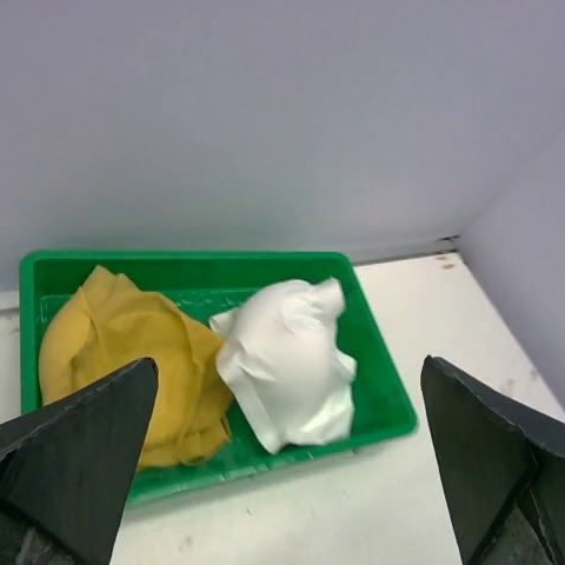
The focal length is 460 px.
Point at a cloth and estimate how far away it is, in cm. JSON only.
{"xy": [113, 324], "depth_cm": 38.8}
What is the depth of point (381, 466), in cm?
51.1
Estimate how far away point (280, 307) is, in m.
0.442
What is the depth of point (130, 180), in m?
0.421
